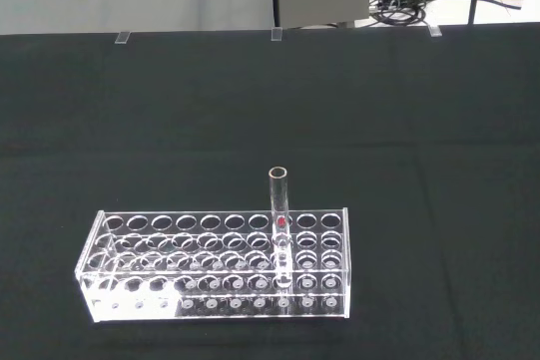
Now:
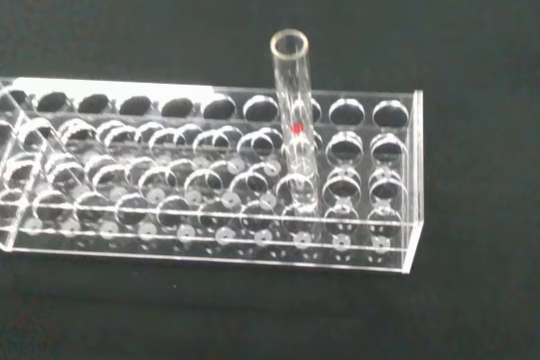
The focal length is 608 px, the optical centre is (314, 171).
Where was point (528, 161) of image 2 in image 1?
[416, 255]
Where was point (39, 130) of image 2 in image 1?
[126, 241]
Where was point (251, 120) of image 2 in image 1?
[253, 226]
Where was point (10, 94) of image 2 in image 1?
[108, 221]
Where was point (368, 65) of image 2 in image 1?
[318, 208]
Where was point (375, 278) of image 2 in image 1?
[329, 322]
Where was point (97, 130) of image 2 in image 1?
[162, 238]
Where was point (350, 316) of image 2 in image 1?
[315, 342]
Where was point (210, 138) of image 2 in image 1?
[229, 238]
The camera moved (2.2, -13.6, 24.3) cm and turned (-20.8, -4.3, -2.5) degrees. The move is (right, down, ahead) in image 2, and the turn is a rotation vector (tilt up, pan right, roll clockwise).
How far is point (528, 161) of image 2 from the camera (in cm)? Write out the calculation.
Match in image 1: (416, 255)
Lens distortion: small
Corrected for the turn = (416, 255) rotated by (20.8, 4.3, 2.5) degrees = (467, 37)
Shift in y = 37 - 161 = -124 px
Pixels from centre = 37 - 171 = -134 px
Depth = (focal length * move down - pixels from centre * move ahead) / shift = (608 * (-13.6) - (-134) * 24.3) / (-124) = (-8268.8 - (-3256.2)) / (-124) = -5012.6 / (-124) = 40.4 cm
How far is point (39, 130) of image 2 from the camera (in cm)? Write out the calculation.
Match in image 1: (126, 241)
Lens distortion: small
Corrected for the turn = (126, 241) rotated by (20.8, 4.3, 2.5) degrees = (173, 10)
Shift in x = 173 - 39 = 134 px
Pixels from centre = 173 - 314 = -141 px
Depth = (focal length * move right - pixels from centre * move ahead) / shift = (608 * 2.2 - (-141) * 24.3) / 134 = (1337.6 - (-3426.3)) / 134 = 4763.9 / 134 = 35.6 cm
